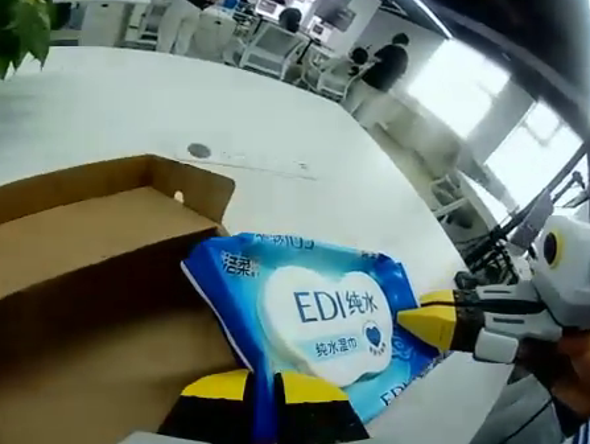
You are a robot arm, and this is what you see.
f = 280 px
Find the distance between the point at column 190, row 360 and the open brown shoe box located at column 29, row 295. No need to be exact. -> Roughly 149 mm
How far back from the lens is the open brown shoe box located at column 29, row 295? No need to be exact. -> Roughly 112 mm
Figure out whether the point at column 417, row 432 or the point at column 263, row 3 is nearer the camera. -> The point at column 417, row 432
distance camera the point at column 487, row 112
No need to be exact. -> Roughly 3230 mm
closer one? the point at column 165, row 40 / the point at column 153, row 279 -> The point at column 153, row 279
